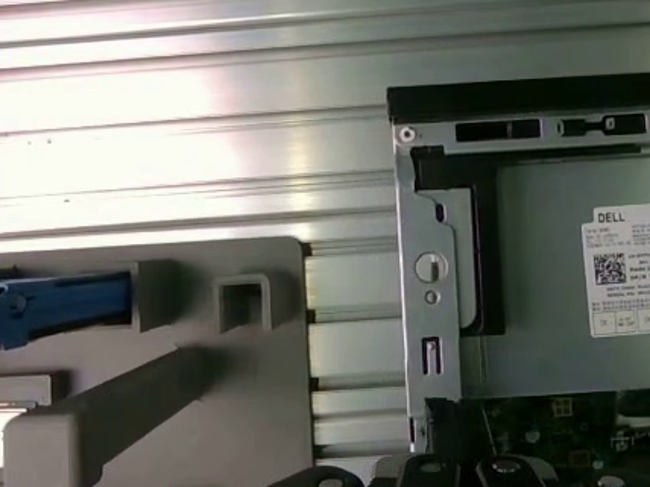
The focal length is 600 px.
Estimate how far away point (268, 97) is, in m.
0.362
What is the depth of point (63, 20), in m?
0.366
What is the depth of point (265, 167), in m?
0.360
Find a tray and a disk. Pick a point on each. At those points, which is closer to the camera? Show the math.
Tray: at (158, 419), depth ≈ 29.2 cm
Disk: at (31, 307), depth ≈ 23.6 cm
Depths: 23.6 < 29.2
Closer: disk
